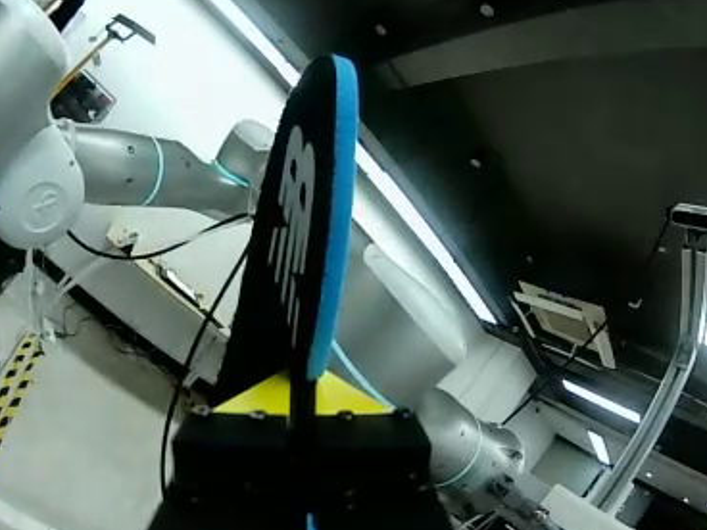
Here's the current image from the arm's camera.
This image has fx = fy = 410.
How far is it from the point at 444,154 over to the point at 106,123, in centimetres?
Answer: About 285.5 centimetres
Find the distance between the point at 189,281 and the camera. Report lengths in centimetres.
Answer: About 293.2 centimetres
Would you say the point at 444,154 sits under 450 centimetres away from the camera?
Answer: Yes
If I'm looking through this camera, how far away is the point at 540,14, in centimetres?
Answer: About 157.3 centimetres
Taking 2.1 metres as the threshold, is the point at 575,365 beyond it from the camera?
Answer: Yes
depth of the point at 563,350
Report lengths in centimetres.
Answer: About 418.8 centimetres
